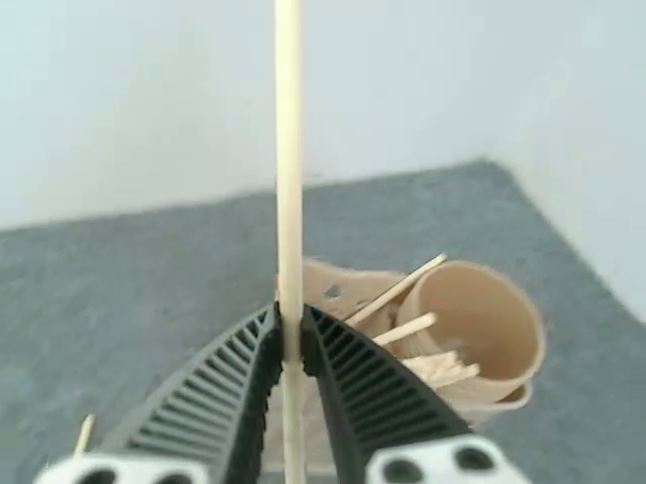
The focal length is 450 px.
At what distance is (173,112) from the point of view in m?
0.39

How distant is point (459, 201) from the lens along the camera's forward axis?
2.054 feet

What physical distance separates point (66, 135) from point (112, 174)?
5.6 cm

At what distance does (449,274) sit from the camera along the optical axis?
276 millimetres

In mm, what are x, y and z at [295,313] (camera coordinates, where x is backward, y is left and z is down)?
(-125, 7, 19)

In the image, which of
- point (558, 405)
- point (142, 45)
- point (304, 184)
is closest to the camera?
point (142, 45)

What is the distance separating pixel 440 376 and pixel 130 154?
0.32 meters

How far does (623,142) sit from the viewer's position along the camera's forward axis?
1.830ft

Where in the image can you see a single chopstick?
(287, 152)

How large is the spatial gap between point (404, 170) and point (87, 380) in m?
0.46

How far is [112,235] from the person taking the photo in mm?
426

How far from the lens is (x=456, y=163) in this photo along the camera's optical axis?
2.229 ft

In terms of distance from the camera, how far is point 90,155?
0.39m

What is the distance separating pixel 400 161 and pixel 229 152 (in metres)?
0.25

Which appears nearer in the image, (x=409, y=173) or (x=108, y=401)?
(x=108, y=401)

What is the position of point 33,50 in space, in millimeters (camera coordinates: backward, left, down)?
(-302, 191, -128)

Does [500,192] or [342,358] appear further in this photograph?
[500,192]

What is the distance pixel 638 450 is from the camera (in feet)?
1.46
